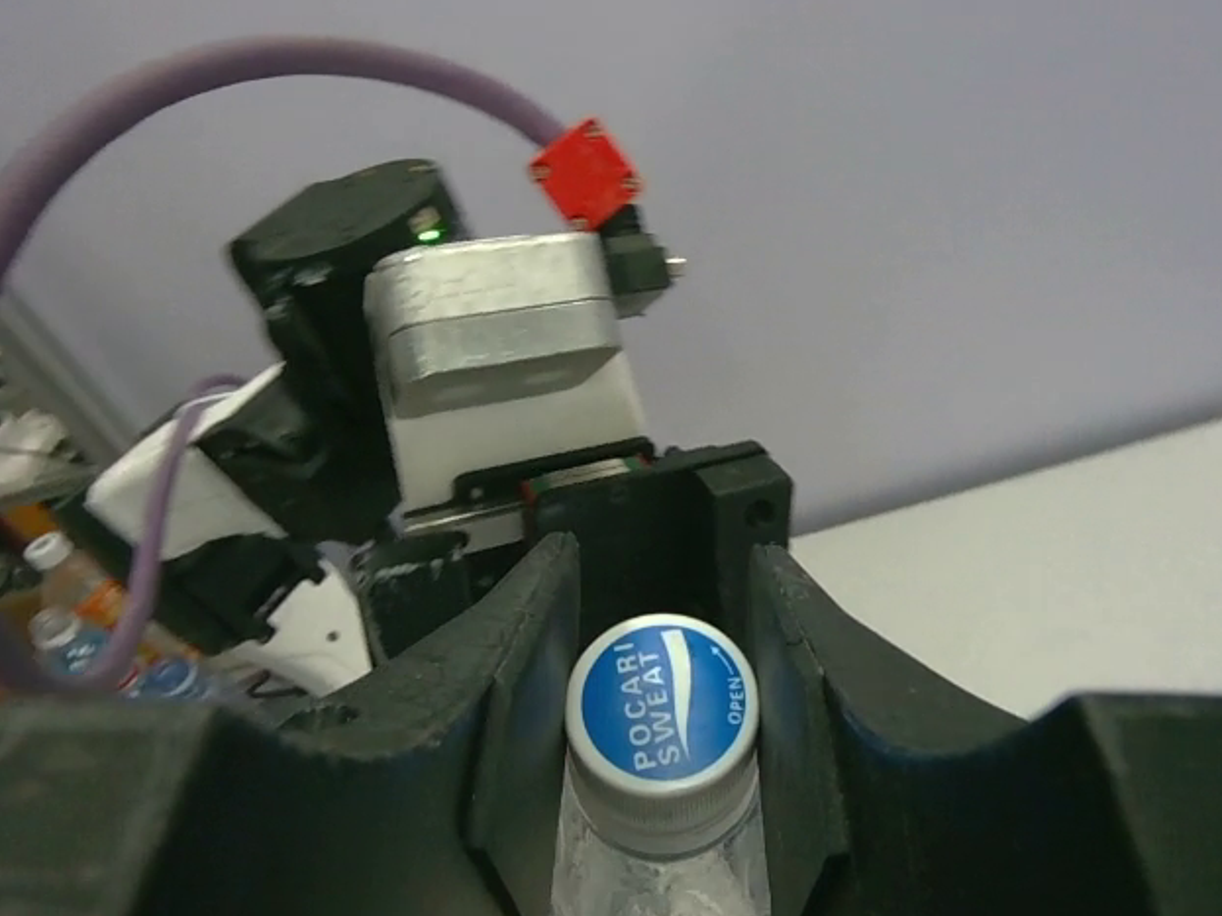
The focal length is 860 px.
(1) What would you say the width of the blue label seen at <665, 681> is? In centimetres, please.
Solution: 2.4 centimetres
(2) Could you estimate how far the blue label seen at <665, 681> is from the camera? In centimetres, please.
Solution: 13.1 centimetres
